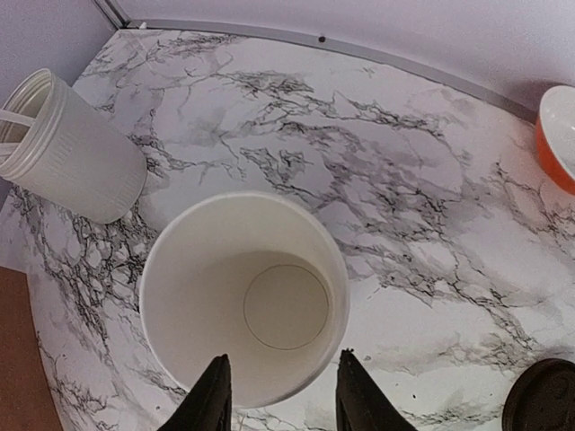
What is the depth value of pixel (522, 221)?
Close to 22.5 cm.
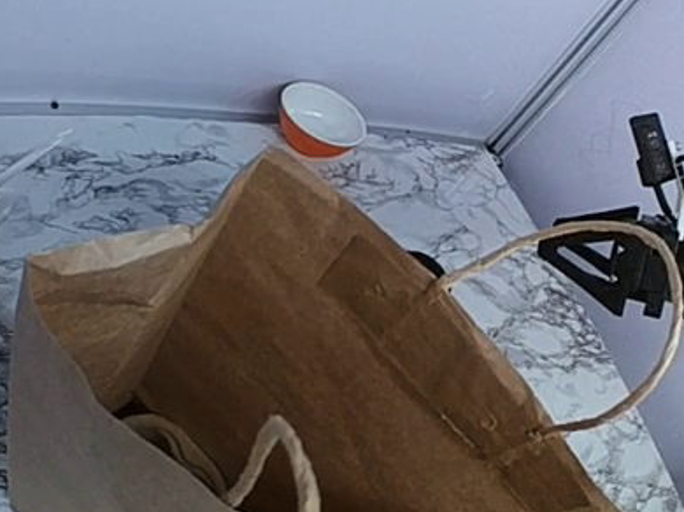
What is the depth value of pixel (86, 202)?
Close to 55.0 cm.
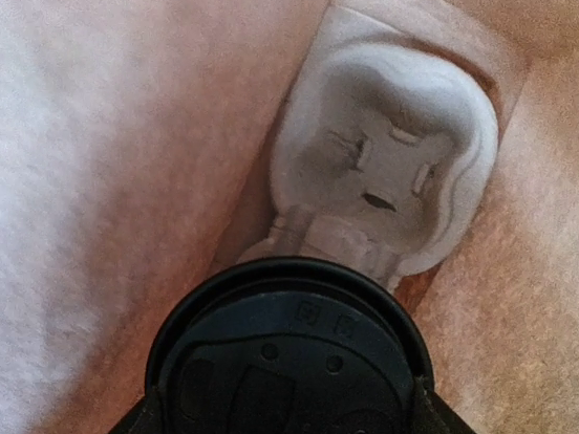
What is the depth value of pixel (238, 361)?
Close to 8.3 cm.
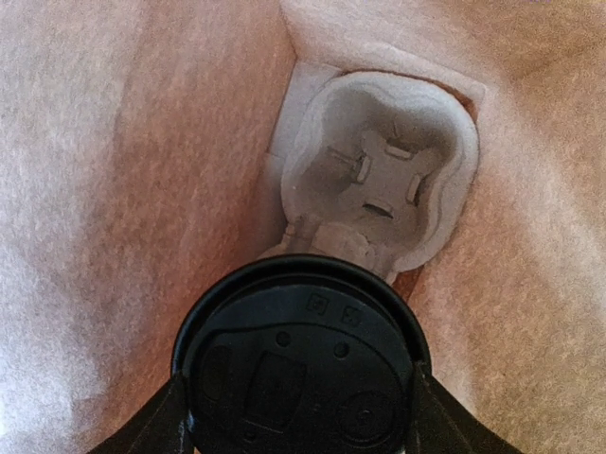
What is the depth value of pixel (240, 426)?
Close to 7.8 cm.
